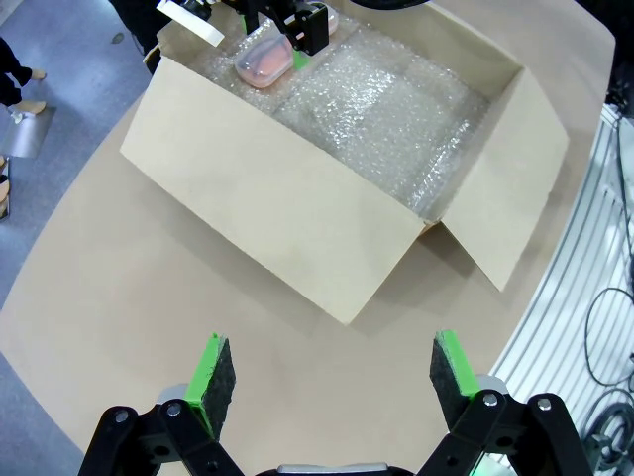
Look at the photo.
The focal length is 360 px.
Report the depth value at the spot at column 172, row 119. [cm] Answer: about 35.9 centimeters
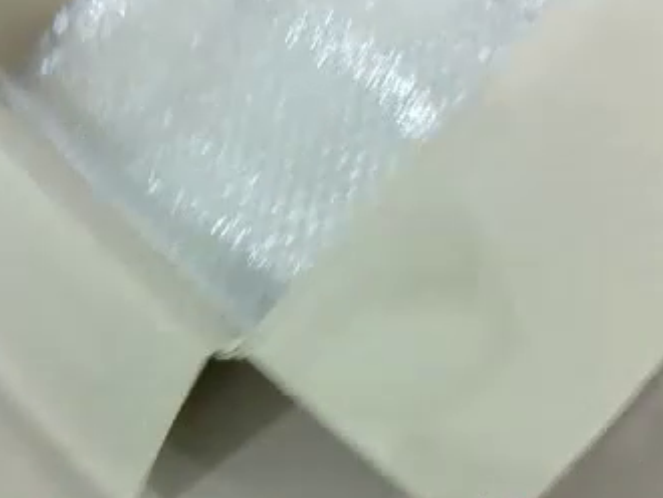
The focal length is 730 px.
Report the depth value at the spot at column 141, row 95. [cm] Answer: about 39.9 centimeters
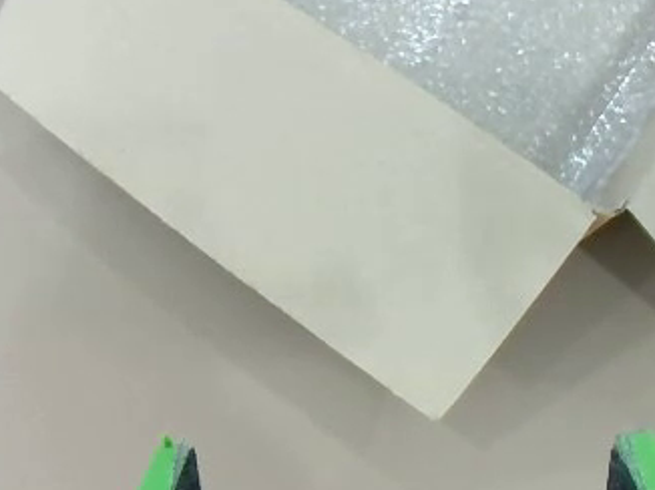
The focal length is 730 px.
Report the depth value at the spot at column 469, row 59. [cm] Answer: about 41.9 centimeters
